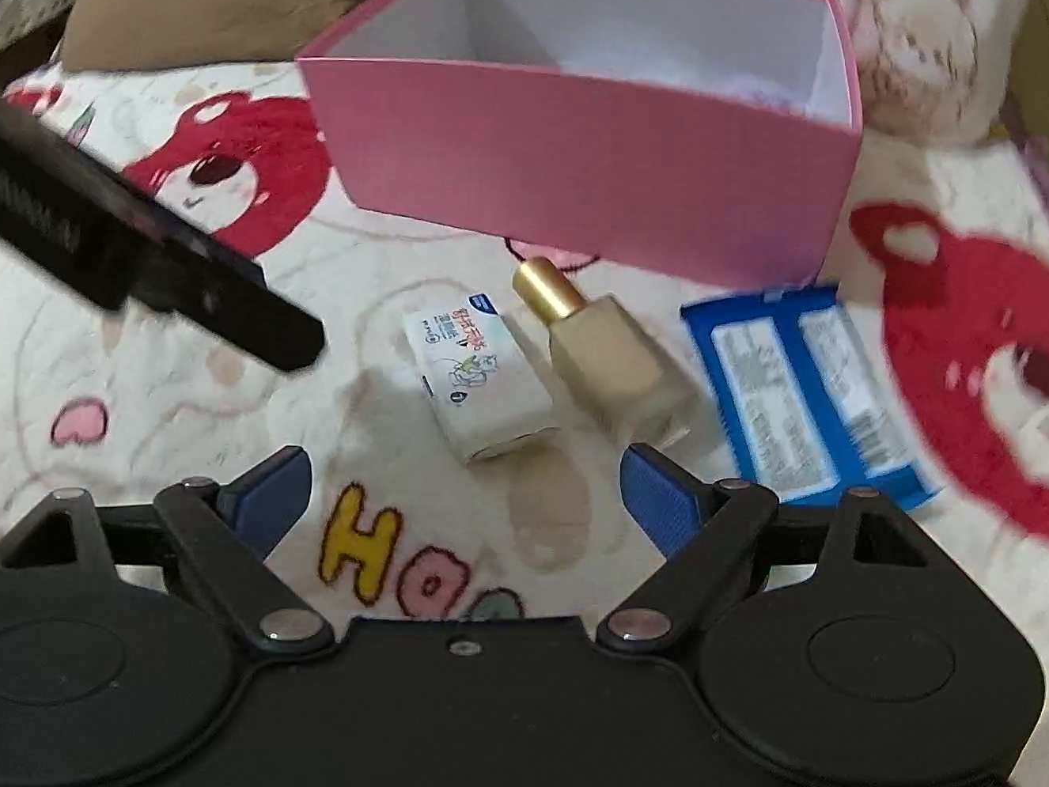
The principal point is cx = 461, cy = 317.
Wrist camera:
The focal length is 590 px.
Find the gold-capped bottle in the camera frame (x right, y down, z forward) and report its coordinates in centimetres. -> (5.7, 1.7, 21.5)
